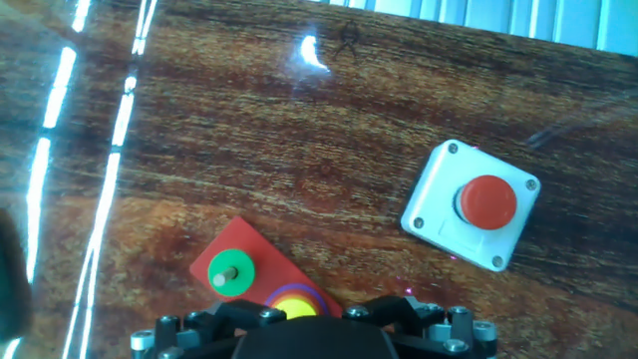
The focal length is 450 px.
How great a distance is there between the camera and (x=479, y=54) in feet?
1.260

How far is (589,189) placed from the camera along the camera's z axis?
371mm

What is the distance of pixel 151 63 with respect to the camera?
38.6cm

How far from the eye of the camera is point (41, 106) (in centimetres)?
38.2

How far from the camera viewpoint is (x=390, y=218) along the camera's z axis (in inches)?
14.58

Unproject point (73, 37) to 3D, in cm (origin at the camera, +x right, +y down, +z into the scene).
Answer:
(-21.4, -11.8, 38.8)

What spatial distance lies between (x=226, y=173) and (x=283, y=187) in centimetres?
4.9

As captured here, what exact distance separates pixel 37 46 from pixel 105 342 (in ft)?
0.839

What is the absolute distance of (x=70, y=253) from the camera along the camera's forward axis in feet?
1.215

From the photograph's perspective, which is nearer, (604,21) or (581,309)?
(581,309)

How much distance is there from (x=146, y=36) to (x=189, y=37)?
38 millimetres

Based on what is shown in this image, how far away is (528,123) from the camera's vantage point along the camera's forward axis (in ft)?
1.240

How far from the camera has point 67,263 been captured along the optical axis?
37.0 cm

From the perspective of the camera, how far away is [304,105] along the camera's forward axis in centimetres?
38.1

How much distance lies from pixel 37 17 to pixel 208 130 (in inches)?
7.11

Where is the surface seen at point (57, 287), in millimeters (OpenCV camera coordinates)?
(-215, 91, 368)

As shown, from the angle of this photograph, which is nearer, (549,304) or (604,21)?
(549,304)

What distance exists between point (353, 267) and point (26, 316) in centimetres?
26.8

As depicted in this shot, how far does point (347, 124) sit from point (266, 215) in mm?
102

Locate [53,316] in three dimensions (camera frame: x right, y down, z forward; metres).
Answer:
(-0.218, 0.114, 0.366)
